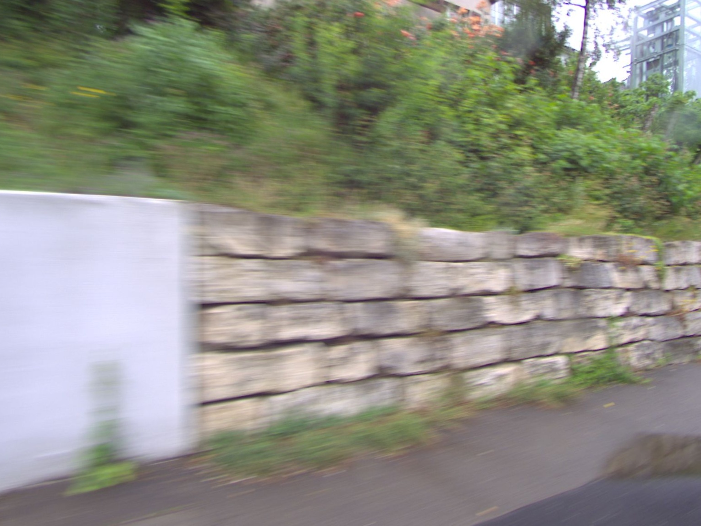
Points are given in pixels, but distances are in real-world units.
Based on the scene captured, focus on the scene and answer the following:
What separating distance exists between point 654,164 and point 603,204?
6.59 ft

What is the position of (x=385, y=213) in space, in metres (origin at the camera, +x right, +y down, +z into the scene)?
(0.33, -0.44, 4.20)

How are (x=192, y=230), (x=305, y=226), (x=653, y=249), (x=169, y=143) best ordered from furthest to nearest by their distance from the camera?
1. (x=653, y=249)
2. (x=169, y=143)
3. (x=305, y=226)
4. (x=192, y=230)

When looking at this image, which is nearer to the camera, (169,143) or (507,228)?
(169,143)

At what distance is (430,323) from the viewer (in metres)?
4.31

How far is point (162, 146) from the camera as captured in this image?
4.00 meters

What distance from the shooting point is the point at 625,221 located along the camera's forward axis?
6.98 m

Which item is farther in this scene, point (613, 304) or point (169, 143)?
point (613, 304)

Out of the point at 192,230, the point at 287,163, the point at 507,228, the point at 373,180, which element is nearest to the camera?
the point at 192,230

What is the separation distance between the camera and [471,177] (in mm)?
6185

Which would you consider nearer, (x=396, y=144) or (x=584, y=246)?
(x=396, y=144)

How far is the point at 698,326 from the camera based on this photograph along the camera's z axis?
6.68m

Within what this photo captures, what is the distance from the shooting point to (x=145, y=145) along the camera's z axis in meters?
4.10

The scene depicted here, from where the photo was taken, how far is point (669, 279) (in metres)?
6.45

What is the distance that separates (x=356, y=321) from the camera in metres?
3.79

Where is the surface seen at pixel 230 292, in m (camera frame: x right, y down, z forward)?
(-0.85, 0.20, 3.19)

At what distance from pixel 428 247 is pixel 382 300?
0.78m

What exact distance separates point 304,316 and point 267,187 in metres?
1.46

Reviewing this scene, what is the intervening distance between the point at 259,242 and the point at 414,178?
2459mm

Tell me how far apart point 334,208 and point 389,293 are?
3.41 feet

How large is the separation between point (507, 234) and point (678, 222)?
4.36 meters

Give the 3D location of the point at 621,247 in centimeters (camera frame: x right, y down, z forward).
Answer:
(358, -20, 591)

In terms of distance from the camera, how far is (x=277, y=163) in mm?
4540
